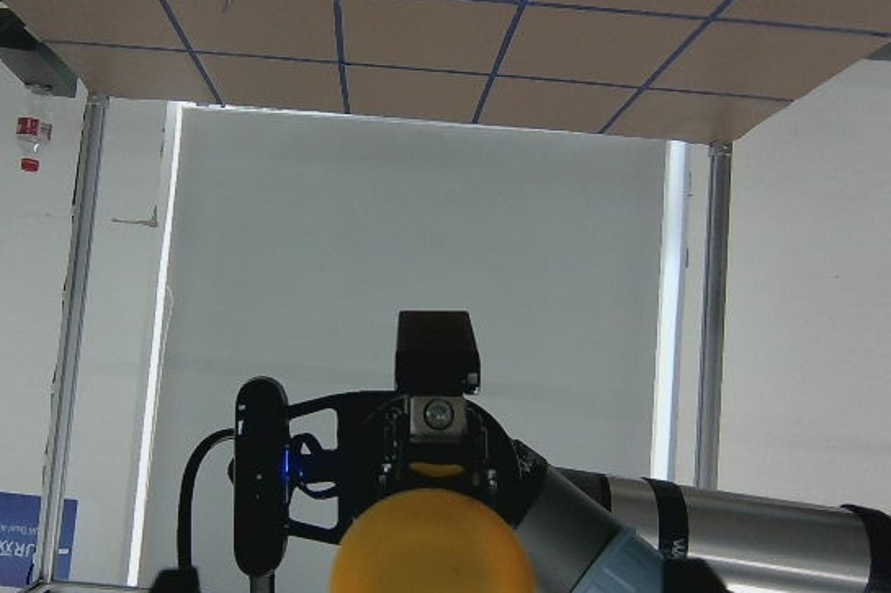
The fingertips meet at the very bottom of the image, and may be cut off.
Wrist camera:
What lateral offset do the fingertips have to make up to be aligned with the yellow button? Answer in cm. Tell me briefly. Best guess: 0.9 centimeters right.
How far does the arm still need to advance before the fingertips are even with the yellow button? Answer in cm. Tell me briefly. Around 10.5 centimeters to go.
